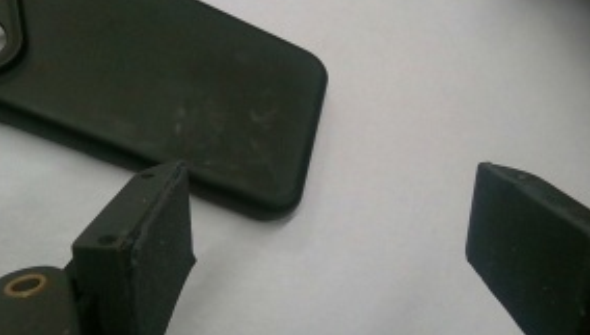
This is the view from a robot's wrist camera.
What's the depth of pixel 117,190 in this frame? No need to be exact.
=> ~14 cm
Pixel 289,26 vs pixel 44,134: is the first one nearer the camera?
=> no
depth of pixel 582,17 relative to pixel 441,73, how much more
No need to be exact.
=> ~9 cm
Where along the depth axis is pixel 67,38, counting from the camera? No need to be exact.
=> ~15 cm
